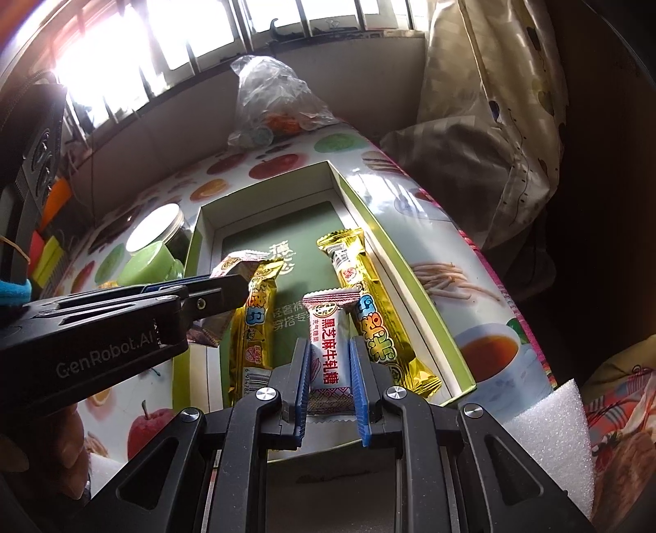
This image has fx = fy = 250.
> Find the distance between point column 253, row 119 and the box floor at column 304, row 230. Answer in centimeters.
34.8 cm
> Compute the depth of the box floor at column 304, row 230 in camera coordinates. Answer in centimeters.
22.8 cm
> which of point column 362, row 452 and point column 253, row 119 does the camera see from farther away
point column 253, row 119
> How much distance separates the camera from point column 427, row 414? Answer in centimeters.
6.6 cm
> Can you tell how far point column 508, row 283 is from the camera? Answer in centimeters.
49.1 cm
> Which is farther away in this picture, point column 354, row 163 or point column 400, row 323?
point column 354, row 163
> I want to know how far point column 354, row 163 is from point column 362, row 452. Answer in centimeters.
31.0 cm
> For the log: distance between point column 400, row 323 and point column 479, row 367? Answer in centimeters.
5.5 cm
